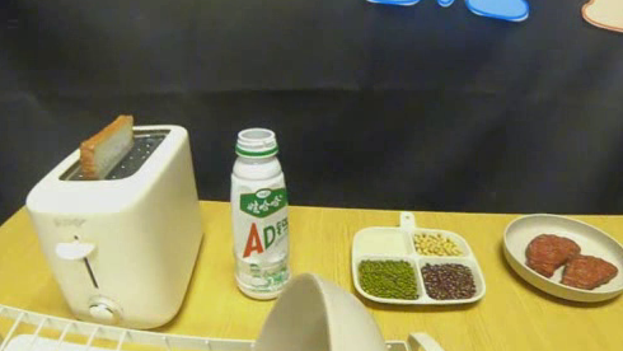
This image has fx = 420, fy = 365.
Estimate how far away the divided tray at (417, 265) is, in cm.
54.2
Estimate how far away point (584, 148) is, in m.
0.822
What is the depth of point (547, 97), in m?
0.771
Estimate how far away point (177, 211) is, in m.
0.386
